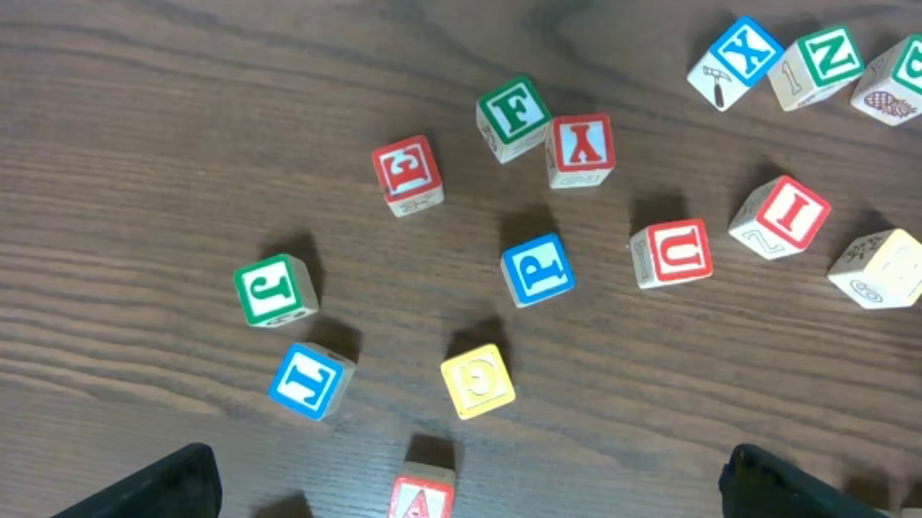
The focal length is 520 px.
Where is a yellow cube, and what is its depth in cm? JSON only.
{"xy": [473, 370], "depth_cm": 26.2}
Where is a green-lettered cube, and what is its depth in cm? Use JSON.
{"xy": [274, 280], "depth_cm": 26.6}
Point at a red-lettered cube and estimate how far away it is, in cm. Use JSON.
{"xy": [403, 161], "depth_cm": 27.2}
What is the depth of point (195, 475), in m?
0.090
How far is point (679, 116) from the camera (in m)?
0.304
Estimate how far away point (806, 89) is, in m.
0.280
